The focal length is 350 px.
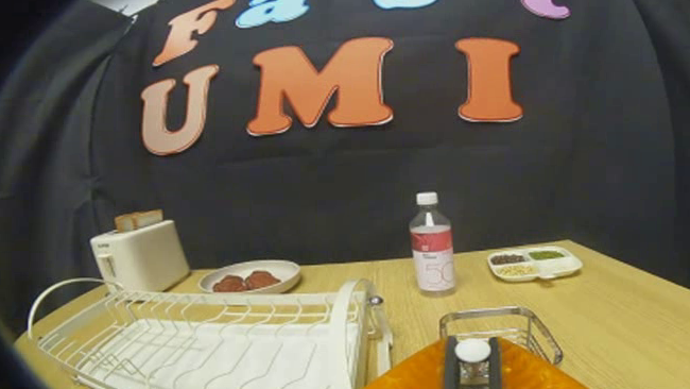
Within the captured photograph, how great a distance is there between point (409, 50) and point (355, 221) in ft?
1.49

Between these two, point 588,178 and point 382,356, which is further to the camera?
point 588,178

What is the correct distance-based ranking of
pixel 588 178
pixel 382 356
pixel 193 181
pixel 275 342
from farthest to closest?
pixel 193 181, pixel 588 178, pixel 275 342, pixel 382 356

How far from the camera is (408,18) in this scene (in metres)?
0.72

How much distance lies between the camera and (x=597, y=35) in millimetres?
646

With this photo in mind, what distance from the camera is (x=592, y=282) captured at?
1.397ft

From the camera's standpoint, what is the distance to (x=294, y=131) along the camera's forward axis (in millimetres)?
763

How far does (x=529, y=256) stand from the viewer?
0.56m

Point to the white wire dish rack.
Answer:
(220, 347)

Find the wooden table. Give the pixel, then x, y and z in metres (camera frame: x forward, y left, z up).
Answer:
[676, 336], at (0.216, -0.347, -0.180)

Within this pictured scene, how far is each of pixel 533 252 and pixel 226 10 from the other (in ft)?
3.37

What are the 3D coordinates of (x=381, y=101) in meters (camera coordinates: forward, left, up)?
(0.732, -0.069, 0.231)

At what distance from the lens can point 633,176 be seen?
636 millimetres

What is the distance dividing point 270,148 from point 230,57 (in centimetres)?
30.2

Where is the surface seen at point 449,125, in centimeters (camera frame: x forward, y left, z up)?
(71.6, -21.8, 17.3)

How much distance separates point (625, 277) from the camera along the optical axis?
1.339 ft

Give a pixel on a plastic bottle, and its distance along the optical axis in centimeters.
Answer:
(432,246), 48.0 centimeters

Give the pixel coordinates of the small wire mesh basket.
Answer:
(506,327)

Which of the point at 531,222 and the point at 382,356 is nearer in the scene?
the point at 382,356

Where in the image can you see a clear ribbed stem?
(472, 378)

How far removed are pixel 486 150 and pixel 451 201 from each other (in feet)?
0.50

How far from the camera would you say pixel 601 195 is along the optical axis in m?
0.66
